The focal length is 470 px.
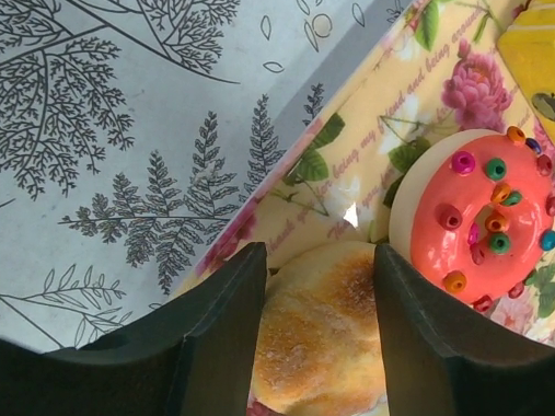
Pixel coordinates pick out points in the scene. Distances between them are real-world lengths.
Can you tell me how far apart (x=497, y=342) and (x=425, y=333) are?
1.2cm

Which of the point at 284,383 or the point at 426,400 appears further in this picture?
the point at 284,383

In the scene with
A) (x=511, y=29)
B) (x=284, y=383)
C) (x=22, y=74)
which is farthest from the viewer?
(x=511, y=29)

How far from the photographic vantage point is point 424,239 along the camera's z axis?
15.6 centimetres

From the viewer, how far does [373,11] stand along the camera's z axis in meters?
0.16

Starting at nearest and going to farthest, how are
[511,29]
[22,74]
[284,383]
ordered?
[22,74], [284,383], [511,29]

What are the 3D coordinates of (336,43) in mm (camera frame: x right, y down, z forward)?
(20, -55, 155)

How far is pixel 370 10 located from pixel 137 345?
0.429 feet

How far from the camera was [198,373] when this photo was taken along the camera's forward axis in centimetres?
7.6

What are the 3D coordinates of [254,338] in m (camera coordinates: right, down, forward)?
(-0.006, 0.035, 0.129)

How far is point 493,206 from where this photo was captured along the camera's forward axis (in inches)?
6.30

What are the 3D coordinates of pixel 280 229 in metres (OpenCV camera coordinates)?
(0.002, 0.007, 0.166)

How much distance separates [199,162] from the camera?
5.97 inches

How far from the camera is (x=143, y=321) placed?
0.297 ft

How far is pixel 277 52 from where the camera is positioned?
149mm

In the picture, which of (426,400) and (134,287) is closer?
(426,400)

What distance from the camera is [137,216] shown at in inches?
5.90

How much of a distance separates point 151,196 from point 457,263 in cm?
10.3

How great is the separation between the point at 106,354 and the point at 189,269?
0.311 ft

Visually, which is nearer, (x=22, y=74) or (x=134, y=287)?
(x=22, y=74)

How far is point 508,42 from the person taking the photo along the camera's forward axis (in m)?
0.17

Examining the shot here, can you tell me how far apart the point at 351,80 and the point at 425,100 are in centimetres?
4.1

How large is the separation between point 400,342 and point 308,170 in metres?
0.08
